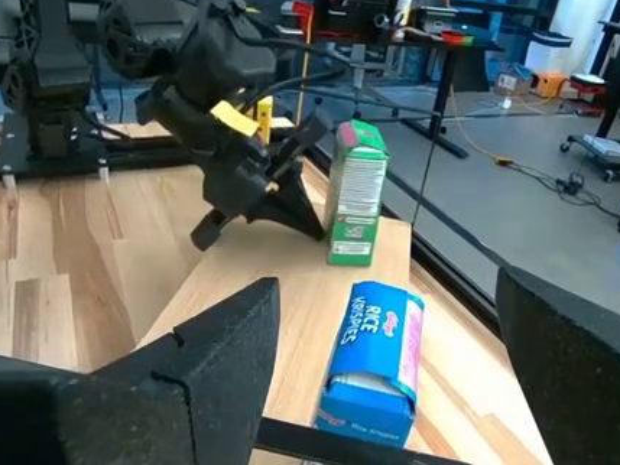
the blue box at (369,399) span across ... 3.4 cm
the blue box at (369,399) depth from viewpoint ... 17.4 cm
